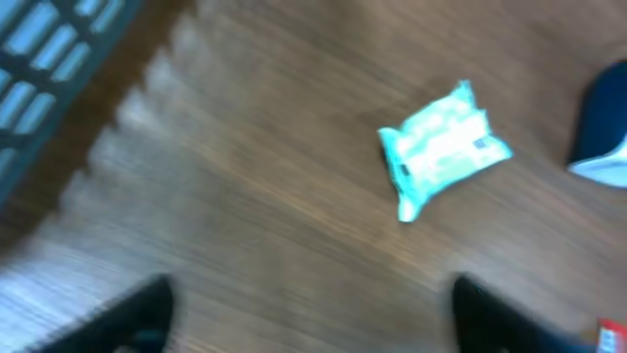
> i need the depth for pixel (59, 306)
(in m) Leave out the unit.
0.226
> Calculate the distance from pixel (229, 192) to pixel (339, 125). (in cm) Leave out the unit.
11.0
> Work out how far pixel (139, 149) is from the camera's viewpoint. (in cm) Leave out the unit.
24.2
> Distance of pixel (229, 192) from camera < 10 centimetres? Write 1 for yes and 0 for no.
0
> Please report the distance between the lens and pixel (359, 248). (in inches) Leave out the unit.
11.0
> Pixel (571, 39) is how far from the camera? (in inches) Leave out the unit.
13.7
